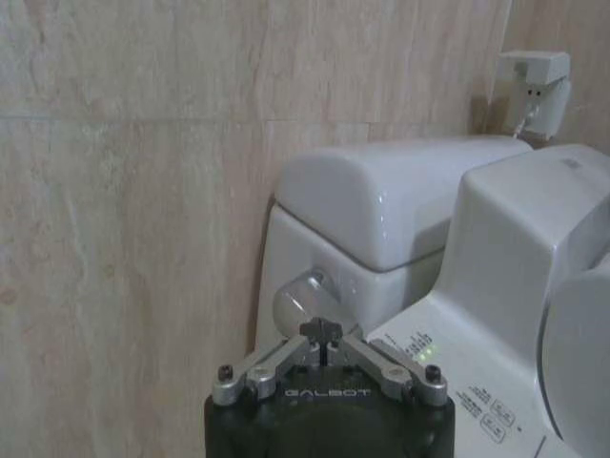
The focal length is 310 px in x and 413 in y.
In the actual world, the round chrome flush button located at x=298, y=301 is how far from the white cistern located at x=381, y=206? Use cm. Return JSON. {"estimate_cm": 8.9}
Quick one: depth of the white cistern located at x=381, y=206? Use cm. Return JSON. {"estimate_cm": 24.8}
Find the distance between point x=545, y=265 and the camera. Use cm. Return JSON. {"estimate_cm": 18.1}
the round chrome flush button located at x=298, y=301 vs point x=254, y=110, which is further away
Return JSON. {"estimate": "point x=254, y=110"}
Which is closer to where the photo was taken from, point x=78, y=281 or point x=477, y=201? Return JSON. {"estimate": "point x=477, y=201"}
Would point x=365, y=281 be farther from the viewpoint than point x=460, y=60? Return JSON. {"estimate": false}
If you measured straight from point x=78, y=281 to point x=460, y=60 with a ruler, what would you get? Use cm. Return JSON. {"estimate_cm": 66.8}
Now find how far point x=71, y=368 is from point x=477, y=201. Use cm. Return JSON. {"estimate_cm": 34.4}
